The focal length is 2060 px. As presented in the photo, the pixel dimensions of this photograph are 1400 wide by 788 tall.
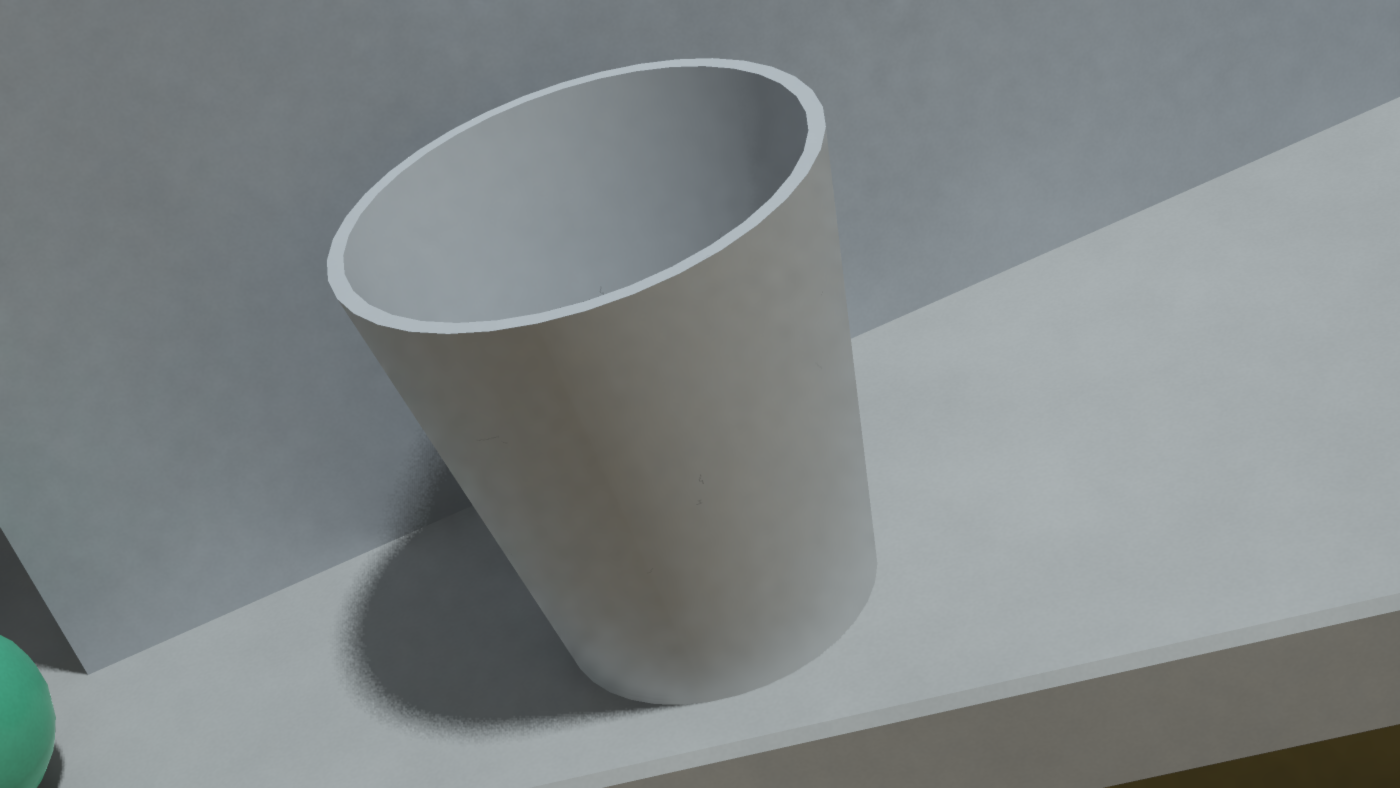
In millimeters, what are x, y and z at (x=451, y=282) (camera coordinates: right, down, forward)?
(-47, -21, 387)

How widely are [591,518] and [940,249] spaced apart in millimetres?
147

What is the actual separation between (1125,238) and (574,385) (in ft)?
0.612

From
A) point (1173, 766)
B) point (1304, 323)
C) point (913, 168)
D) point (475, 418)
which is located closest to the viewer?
point (475, 418)

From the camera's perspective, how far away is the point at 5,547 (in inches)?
19.55

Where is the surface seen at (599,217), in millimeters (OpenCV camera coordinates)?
(-20, -34, 399)

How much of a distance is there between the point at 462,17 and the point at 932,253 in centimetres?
12.3

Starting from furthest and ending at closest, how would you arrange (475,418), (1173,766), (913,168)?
(913,168) > (1173,766) > (475,418)

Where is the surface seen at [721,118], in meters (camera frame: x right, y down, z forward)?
(0.004, -0.051, 0.382)

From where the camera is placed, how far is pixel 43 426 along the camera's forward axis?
1.356 feet

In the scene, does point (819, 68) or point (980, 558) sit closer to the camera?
point (980, 558)

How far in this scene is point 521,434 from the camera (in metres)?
0.335

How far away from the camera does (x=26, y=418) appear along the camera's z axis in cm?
41.1

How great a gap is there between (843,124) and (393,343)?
14.3cm

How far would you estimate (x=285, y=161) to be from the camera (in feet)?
1.327

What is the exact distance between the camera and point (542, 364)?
323 mm

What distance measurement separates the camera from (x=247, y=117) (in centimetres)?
39.8

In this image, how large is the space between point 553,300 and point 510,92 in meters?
0.045

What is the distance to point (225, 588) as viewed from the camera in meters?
0.443

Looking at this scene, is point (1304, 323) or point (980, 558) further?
point (1304, 323)

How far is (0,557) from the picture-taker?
0.493 meters

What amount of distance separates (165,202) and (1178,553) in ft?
0.670
